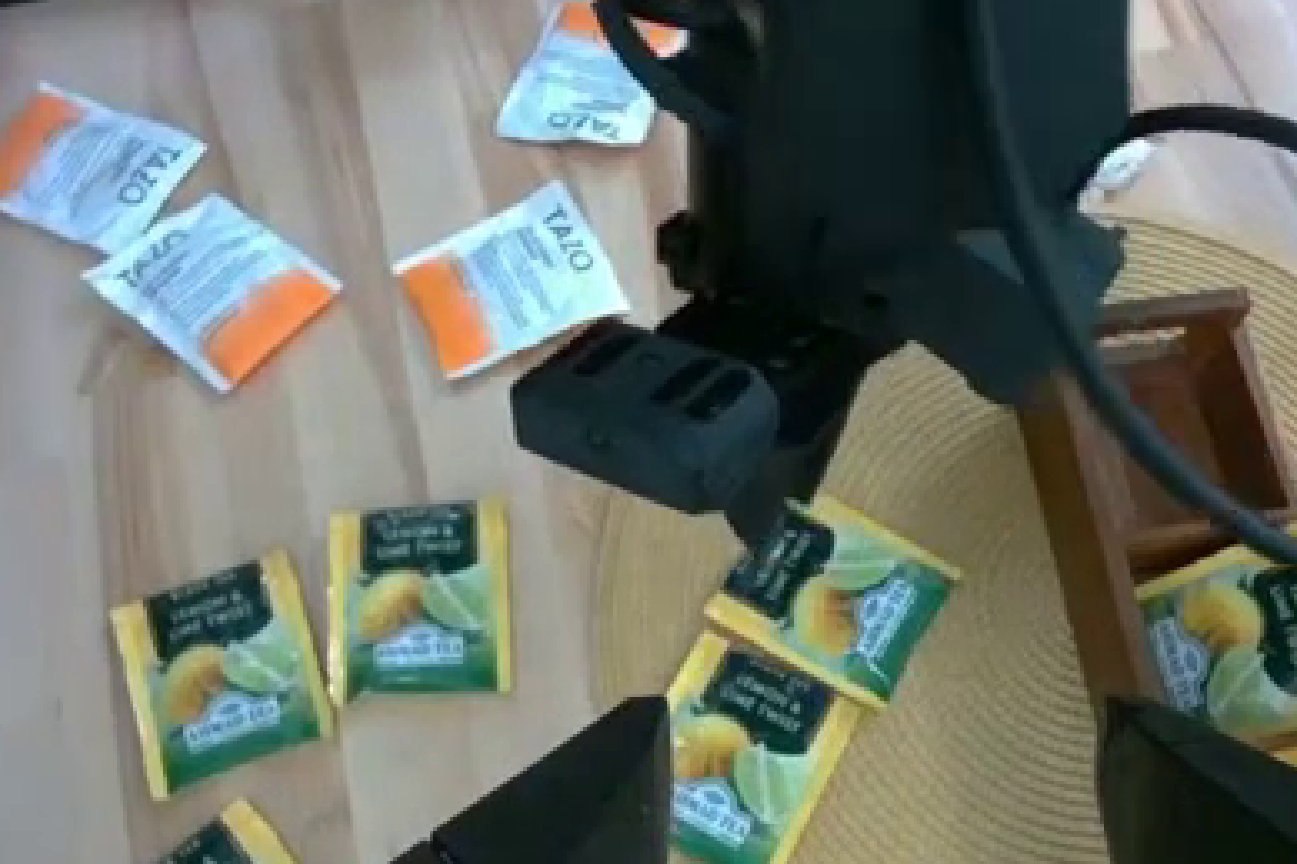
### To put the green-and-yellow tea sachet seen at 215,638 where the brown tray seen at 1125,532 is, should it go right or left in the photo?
right

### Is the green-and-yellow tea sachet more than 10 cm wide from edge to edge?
No.

